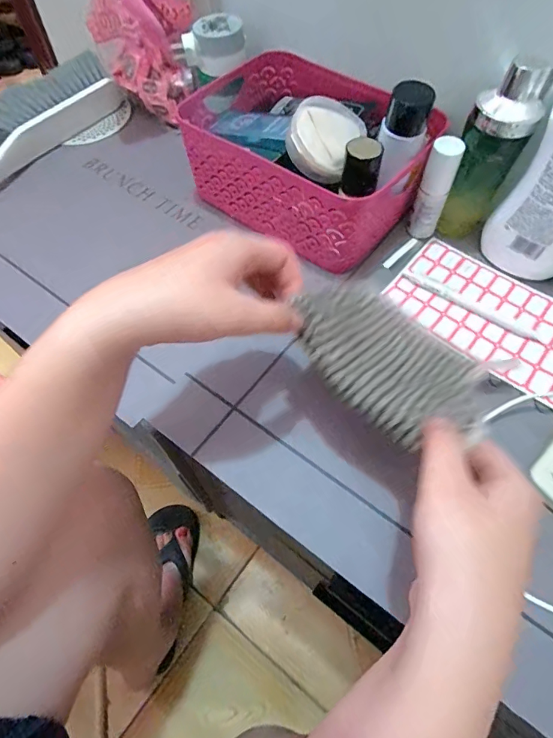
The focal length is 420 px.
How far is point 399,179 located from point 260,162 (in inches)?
5.10

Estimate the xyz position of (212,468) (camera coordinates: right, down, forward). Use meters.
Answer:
(-0.053, 0.083, 0.346)

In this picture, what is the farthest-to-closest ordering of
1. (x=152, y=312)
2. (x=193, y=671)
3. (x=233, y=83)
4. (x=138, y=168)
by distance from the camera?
(x=193, y=671) → (x=138, y=168) → (x=233, y=83) → (x=152, y=312)

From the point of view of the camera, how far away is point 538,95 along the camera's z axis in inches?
13.43

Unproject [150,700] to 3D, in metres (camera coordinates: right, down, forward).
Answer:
(-0.192, 0.504, 0.637)

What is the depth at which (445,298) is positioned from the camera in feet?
1.387

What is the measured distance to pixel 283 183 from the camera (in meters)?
0.391

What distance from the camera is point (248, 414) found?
368mm

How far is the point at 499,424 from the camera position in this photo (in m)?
0.360

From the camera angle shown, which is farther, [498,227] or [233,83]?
[233,83]

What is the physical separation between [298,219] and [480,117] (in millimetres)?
177

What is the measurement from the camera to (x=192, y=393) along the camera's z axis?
373mm

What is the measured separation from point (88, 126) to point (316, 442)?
0.527m

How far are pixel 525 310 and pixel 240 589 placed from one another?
24.10 inches

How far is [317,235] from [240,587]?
0.598 metres

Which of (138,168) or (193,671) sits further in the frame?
(193,671)

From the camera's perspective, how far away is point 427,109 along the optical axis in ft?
1.156

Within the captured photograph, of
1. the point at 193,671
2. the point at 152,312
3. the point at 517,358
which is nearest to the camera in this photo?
the point at 152,312

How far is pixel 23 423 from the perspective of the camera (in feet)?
0.776

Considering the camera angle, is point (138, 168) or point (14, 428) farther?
point (138, 168)

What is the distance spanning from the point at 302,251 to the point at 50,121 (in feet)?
1.228

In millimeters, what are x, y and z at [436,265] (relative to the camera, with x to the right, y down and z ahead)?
(170, -110, 444)

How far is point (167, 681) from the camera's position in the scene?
651 millimetres
